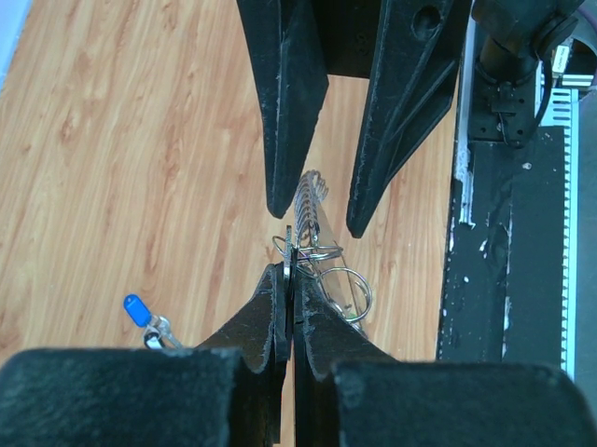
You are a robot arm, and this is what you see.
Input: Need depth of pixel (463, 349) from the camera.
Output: It's 429 millimetres away.
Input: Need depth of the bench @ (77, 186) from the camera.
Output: It's 575 millimetres away.
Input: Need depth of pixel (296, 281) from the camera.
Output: It's 125 millimetres away.
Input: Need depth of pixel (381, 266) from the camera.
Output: It's 469 millimetres away.
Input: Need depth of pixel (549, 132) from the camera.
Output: It's 467 millimetres away.
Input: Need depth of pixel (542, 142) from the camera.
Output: It's 466 millimetres away.
